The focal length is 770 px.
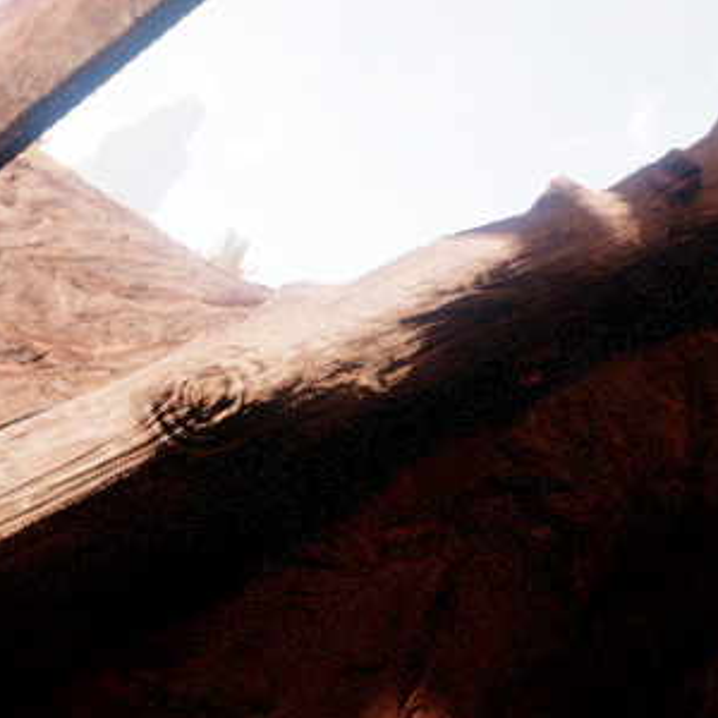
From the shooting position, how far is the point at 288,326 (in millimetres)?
1678

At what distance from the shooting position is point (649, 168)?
2.16m

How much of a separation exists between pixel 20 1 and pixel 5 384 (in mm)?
1880

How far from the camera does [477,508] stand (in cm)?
201

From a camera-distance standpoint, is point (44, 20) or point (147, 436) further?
point (44, 20)

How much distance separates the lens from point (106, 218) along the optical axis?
15.3ft

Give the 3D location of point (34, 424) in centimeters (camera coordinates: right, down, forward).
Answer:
(-59, 11, 156)

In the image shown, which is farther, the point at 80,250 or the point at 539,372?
the point at 80,250

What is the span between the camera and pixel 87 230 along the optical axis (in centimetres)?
447

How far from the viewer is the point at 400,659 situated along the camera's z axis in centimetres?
184

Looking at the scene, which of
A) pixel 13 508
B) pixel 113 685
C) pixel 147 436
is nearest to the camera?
pixel 13 508

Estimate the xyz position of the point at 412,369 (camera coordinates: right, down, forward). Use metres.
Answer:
(0.13, 0.02, 1.77)

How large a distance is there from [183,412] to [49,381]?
2145 mm

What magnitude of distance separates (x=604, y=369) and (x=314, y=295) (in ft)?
3.26

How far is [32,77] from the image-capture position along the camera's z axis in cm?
180

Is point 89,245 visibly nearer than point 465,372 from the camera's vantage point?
No

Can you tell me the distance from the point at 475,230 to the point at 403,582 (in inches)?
35.0

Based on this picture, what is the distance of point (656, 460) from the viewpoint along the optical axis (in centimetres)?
226

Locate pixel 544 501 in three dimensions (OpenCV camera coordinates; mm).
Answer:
(510, 374, 2072)

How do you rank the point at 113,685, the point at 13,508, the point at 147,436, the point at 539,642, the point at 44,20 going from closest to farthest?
the point at 13,508
the point at 147,436
the point at 113,685
the point at 44,20
the point at 539,642

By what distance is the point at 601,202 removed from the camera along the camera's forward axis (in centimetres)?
206

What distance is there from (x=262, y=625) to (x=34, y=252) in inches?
112

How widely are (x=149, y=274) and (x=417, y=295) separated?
2.92m
